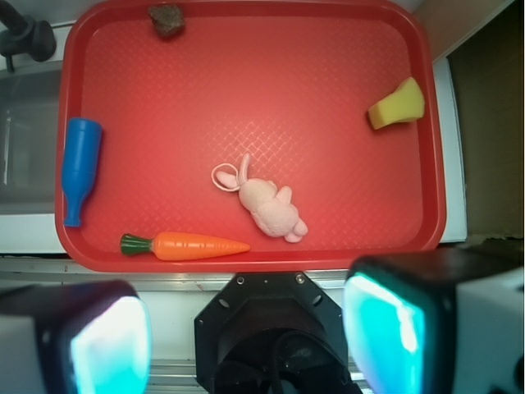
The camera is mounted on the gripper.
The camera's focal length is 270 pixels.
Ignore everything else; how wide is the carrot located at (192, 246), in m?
approximately 0.025 meters
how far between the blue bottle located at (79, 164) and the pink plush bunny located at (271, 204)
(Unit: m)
approximately 0.190 meters
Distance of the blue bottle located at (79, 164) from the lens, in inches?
approximately 10.1 inches
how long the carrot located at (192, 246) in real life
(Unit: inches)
approximately 5.1 inches
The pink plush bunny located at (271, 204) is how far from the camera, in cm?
approximately 24.9 centimeters
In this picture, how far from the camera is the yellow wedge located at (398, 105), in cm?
approximately 27.4 centimeters
